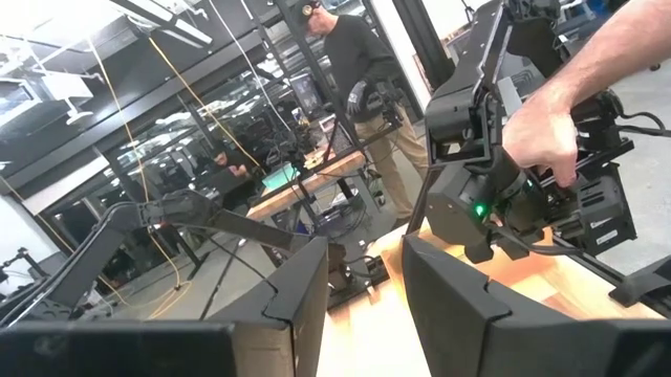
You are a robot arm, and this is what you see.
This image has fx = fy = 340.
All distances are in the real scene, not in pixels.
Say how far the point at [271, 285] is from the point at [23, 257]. 18.9ft
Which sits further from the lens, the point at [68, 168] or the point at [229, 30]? the point at [68, 168]
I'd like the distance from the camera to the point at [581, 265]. 1.6ft
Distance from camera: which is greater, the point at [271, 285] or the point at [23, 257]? the point at [23, 257]
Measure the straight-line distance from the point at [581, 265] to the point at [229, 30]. 13.5ft
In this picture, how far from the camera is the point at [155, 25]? 9.9ft
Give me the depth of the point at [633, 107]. 8.8ft
